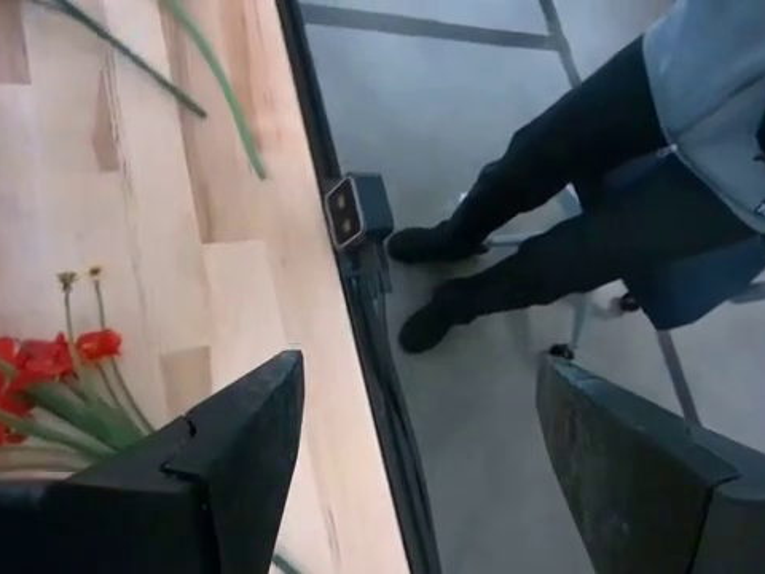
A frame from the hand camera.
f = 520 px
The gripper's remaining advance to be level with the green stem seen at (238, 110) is 0.318 meters.
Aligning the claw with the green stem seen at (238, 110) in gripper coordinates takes 0.120 meters to the left and 0.051 meters up.
